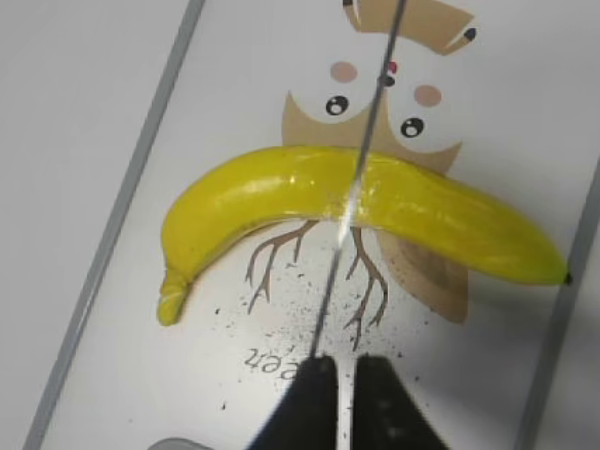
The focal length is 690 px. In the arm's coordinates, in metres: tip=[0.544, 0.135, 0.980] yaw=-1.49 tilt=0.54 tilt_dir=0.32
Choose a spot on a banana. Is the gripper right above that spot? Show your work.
Banana: pixel (263, 187)
Going straight down, the gripper lands at: (398, 369)
Offset right in the image ≈ -0.057 m
Offset up in the image ≈ 0.078 m
Image right, in the arm's axes = (cos(yaw), sin(yaw)) = (cos(-1.49), sin(-1.49)) = (0.081, -0.997)
Image up, in the arm's axes = (-sin(yaw), cos(yaw)) = (0.997, 0.081)
Move = offset right × image right + offset up × image up = -0.057 × (0.081, -0.997) + 0.078 × (0.997, 0.081) = (0.073, 0.063) m
Goal = tip + move = (0.544, 0.135) + (0.073, 0.063) = (0.617, 0.198) m
Length of the move = √(0.073² + 0.063²) = 0.096 m
Lined up (within 0.02 m)? 0.096 ≥ 0.02, so no
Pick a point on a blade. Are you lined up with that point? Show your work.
Blade: pixel (360, 173)
Going straight down, the gripper lands at: (398, 369)
Offset right in the image ≈ -0.015 m
Offset up in the image ≈ 0.085 m
Image right, in the arm's axes = (cos(yaw), sin(yaw)) = (cos(-1.49), sin(-1.49)) = (0.081, -0.997)
Image up, in the arm's axes = (-sin(yaw), cos(yaw)) = (0.997, 0.081)
Move = offset right × image right + offset up × image up = -0.015 × (0.081, -0.997) + 0.085 × (0.997, 0.081) = (0.084, 0.022) m
Goal = tip + move = (0.544, 0.135) + (0.084, 0.022) = (0.628, 0.157) m
Length of the move = √(0.084² + 0.022²) = 0.087 m
Lined up (within 0.02 m)? 0.087 ≥ 0.02, so no
